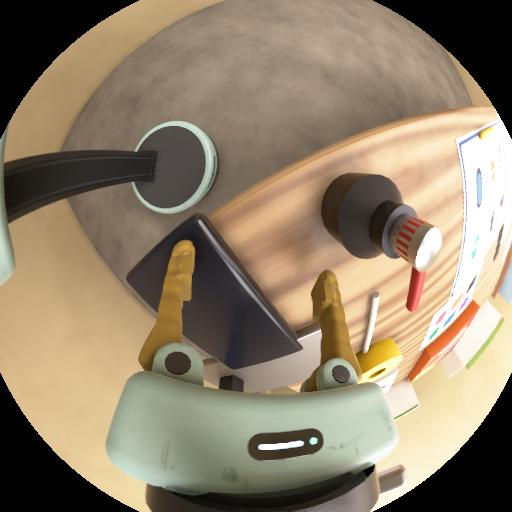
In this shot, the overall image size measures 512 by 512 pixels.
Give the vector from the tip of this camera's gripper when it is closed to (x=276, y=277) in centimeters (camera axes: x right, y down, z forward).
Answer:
(1.9, 1.0, 3.2)

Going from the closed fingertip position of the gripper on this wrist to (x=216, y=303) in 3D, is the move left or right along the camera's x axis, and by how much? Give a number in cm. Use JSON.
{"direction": "left", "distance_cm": 4.0}

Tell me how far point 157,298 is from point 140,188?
706 millimetres

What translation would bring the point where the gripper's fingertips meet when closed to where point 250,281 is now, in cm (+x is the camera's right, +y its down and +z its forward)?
(-0.6, 1.1, 1.7)

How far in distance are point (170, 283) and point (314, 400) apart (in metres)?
0.084

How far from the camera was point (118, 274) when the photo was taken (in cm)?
106.4

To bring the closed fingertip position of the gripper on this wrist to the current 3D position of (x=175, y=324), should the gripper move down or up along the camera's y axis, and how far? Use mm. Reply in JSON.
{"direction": "down", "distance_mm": 17}

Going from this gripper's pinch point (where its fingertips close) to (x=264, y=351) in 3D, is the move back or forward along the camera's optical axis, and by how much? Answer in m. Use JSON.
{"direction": "forward", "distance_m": 0.066}

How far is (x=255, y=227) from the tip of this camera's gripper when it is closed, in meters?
0.037

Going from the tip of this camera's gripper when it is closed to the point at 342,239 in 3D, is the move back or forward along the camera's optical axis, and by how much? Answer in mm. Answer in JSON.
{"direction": "back", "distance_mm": 25}

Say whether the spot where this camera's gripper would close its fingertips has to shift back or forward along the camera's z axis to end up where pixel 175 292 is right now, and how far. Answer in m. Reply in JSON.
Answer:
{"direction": "back", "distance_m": 0.056}

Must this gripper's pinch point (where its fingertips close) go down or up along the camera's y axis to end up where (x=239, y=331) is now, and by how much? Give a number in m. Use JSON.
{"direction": "down", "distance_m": 0.075}

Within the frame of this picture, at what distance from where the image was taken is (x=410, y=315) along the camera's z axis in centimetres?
21.5

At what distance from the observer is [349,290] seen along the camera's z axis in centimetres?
17.7

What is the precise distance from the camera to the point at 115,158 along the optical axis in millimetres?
330

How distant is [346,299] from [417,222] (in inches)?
5.79

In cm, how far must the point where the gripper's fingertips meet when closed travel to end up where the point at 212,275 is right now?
4.1

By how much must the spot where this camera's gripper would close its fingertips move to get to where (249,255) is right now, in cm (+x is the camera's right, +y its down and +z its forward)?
(-0.7, -1.2, 2.1)

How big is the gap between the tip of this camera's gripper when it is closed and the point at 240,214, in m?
0.049

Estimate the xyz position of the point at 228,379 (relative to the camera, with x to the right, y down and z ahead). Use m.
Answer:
(-0.048, 0.215, 0.238)
